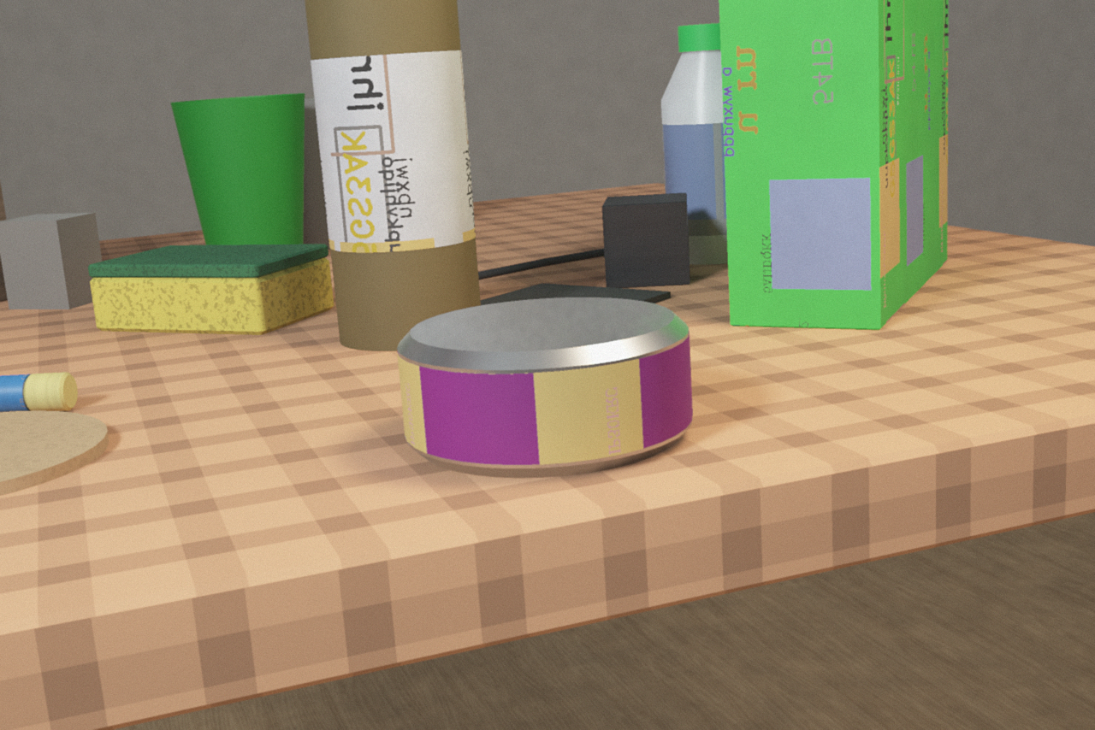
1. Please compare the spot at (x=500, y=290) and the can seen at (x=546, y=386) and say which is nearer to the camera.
The can seen at (x=546, y=386).
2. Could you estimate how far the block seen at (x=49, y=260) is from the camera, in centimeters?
Approx. 67.5 cm.
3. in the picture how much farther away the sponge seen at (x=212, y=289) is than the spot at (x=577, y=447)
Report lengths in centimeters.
Approx. 23.0 cm.
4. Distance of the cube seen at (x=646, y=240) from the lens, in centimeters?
Approx. 62.6 cm.
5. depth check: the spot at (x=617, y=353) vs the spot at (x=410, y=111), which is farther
The spot at (x=410, y=111).
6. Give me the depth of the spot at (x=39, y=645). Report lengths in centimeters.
Approx. 28.3 cm.
